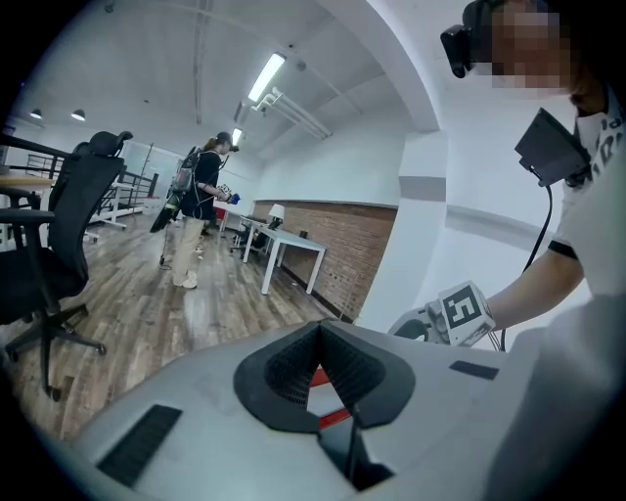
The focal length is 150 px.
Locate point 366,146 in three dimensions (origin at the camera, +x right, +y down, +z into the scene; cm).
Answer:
(68.3, -144.2, 175.7)

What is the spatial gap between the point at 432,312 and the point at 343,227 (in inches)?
72.81

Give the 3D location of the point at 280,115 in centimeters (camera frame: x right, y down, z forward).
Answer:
(-82.1, -302.3, 261.5)

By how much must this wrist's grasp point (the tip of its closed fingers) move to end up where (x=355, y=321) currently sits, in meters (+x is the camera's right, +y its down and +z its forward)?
(0.371, 0.645, 1.243)

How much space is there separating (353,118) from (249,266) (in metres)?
3.16

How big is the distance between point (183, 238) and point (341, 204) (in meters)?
1.96

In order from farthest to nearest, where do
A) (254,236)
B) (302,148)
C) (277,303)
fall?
(302,148)
(254,236)
(277,303)

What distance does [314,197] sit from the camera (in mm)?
2411

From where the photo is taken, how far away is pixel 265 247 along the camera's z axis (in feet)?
12.32

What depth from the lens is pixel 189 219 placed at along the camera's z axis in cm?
106.9

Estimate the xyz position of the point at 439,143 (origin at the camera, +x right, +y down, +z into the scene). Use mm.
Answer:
(1041, -909, 878)

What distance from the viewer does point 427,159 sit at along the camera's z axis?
956mm

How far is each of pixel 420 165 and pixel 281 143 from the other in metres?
4.14

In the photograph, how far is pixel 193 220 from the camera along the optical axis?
3.545ft

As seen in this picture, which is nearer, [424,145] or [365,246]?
[424,145]

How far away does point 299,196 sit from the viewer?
109.15 inches

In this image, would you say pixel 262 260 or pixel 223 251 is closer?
pixel 223 251

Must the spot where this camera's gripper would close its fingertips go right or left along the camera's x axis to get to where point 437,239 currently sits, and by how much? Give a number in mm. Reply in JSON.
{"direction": "right", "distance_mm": 949}

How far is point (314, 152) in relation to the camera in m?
2.72

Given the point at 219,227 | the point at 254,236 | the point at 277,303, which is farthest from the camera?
the point at 219,227

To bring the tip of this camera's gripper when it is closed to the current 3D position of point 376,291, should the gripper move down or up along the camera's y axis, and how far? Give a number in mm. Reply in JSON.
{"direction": "down", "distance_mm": 322}

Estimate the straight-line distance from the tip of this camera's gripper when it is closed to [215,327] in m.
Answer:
1.24

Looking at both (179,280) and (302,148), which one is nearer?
(179,280)

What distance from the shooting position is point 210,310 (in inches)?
42.03

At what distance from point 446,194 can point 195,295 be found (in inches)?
93.53

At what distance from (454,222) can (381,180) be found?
87.6 cm

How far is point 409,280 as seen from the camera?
1.09 meters
